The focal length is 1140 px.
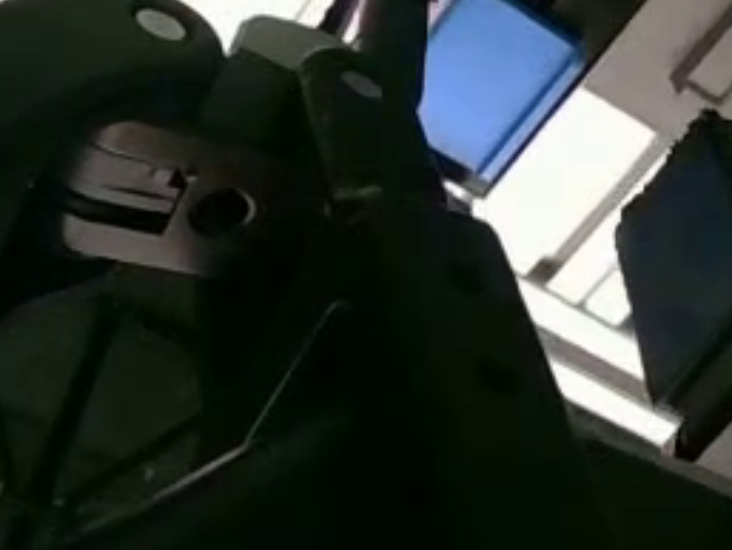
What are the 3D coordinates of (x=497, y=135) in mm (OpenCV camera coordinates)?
(20, -21, 171)

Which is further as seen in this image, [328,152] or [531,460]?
[328,152]

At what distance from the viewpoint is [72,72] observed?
93 mm

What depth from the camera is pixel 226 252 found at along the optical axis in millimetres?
107

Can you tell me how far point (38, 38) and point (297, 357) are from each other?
34mm

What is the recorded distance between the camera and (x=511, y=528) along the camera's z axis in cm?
6.9

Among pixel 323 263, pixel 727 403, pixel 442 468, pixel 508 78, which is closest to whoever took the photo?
pixel 442 468

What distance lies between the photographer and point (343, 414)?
8.5 cm

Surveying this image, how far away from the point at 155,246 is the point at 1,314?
0.054 feet

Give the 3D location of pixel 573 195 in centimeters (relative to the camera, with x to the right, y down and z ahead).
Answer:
(6.8, -2.6, 36.5)

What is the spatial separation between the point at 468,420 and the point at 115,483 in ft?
3.959

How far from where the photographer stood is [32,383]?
4.381 ft

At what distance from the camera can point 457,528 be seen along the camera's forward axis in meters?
0.068

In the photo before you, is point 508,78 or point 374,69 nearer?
point 374,69

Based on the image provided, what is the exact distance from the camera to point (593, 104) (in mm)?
344

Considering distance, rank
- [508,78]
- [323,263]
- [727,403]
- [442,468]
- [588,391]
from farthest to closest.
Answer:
[588,391] > [508,78] > [727,403] > [323,263] > [442,468]

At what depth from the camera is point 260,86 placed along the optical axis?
112 millimetres

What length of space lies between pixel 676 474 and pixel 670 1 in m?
0.248

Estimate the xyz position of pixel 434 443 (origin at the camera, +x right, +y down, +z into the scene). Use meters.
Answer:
(0.004, 0.011, 0.073)

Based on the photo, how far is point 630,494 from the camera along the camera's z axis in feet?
0.287

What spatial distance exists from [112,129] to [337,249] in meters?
0.022

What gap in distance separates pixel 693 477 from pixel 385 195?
34 millimetres
